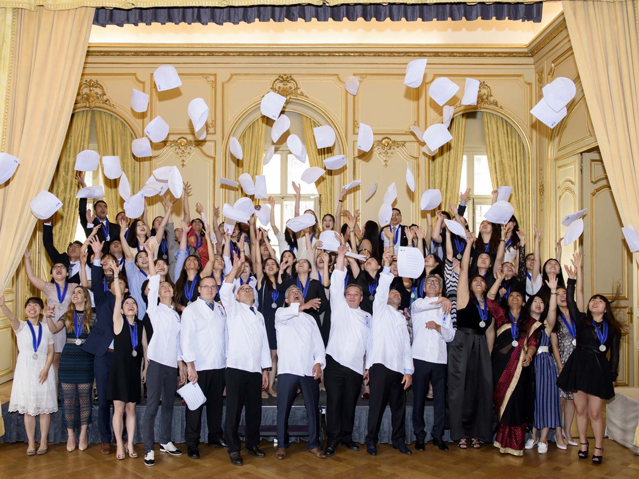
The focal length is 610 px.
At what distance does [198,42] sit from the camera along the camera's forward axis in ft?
27.4

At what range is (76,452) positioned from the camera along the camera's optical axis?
4.93 metres

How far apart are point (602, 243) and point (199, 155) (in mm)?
5270

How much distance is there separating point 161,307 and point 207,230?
1.30m

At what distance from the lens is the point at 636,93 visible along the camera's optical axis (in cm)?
491

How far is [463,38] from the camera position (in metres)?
8.32

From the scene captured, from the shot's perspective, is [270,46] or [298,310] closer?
[298,310]

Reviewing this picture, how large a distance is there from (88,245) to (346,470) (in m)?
3.50

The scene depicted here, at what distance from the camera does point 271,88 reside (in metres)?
8.26

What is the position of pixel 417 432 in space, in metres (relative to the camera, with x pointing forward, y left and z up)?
(5.09, -0.82, -1.62)

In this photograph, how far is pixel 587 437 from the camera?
5.52 metres

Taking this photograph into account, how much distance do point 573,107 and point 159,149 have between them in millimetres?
5343

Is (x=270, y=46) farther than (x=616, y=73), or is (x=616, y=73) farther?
(x=270, y=46)

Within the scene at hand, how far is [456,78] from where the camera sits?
8299 millimetres

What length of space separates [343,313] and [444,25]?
5.07 m

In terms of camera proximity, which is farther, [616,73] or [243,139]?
[243,139]

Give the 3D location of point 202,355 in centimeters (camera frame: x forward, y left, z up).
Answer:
(483, 93, -93)

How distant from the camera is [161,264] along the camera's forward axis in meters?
5.08

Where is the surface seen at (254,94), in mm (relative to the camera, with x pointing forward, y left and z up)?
(8270, 896, 1989)

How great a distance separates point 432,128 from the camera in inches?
254

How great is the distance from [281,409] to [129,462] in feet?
4.11
